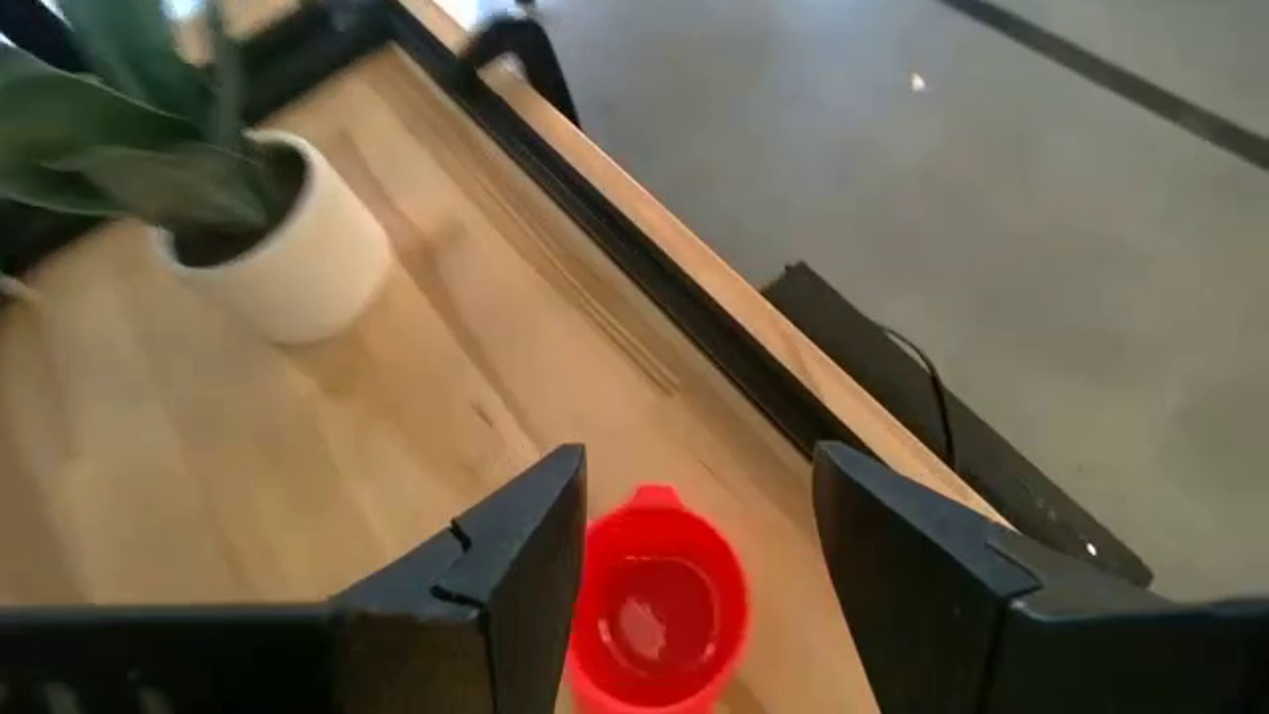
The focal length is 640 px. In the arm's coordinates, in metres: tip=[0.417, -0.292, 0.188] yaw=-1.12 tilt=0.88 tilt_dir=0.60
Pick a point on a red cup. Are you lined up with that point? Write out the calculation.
Red cup: pixel (659, 603)
Where the gripper would land if lowered vertically: (745, 599)
Offset right in the image: about -0.039 m
Offset up in the image: about 0.005 m
Image right, in the arm's axes = (cos(yaw), sin(yaw)) = (cos(-1.12), sin(-1.12)) = (0.436, -0.900)
Image up, in the arm's axes = (-sin(yaw), cos(yaw)) = (0.900, 0.436)
Move = offset right * image right + offset up * image up = -0.039 * (0.436, -0.900) + 0.005 * (0.900, 0.436) = (-0.013, 0.037) m
Target = tip + move = (0.417, -0.292) + (-0.013, 0.037) = (0.404, -0.255) m
Length of the move = sqrt((-0.013)^2 + 0.037^2) = 0.039 m
Lined up (within 0.02 m)? 0.039 >= 0.02, so no
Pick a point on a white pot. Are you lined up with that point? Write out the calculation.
White pot: pixel (300, 246)
Where the gripper would land if lowered vertically: (745, 599)
Offset right in the image: about -0.215 m
Offset up in the image: about 0.172 m
Image right, in the arm's axes = (cos(yaw), sin(yaw)) = (cos(-1.12), sin(-1.12)) = (0.436, -0.900)
Image up, in the arm's axes = (-sin(yaw), cos(yaw)) = (0.900, 0.436)
Move = offset right * image right + offset up * image up = -0.215 * (0.436, -0.900) + 0.172 * (0.900, 0.436) = (0.061, 0.268) m
Target = tip + move = (0.417, -0.292) + (0.061, 0.268) = (0.478, -0.024) m
Length of the move = sqrt(0.061^2 + 0.268^2) = 0.275 m
Lined up (within 0.02 m)? 0.275 >= 0.02, so no
